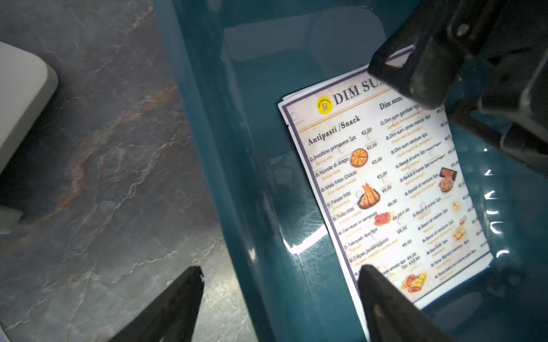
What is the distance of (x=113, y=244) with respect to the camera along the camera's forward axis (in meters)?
0.139

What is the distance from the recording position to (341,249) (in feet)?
0.519

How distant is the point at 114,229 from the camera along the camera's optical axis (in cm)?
13.9

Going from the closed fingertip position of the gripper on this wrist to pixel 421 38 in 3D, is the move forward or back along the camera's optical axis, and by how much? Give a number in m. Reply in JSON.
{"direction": "back", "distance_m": 0.017}

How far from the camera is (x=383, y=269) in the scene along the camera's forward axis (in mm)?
163

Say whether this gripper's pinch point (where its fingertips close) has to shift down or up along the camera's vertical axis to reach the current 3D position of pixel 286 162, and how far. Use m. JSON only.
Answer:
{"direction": "up", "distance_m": 0.055}

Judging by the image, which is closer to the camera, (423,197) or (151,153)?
(151,153)

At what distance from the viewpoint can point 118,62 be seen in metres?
0.138

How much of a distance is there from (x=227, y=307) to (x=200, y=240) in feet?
0.183

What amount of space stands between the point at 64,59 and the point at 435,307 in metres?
0.345

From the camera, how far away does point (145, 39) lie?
0.461ft

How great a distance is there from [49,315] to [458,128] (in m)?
0.342

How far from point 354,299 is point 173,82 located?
0.714 feet

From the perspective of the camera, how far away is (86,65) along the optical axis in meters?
0.135

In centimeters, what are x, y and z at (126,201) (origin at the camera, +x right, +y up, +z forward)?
(-10.9, -2.3, 14.0)

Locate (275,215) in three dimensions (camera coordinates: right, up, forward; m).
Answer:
(-0.001, -0.035, 0.151)

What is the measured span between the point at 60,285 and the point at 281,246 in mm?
157

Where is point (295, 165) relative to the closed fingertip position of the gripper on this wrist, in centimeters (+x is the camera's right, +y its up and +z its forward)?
(1.5, 5.3, 5.7)

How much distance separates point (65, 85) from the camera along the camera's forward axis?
0.133 metres

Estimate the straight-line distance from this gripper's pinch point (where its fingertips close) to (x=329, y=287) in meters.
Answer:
0.088

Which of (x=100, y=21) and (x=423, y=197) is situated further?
(x=423, y=197)

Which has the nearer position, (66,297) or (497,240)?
(66,297)

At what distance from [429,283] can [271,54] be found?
228 millimetres

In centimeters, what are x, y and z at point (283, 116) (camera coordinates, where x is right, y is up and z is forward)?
(0.6, 3.8, 14.9)

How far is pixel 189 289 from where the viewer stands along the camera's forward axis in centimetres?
8.2
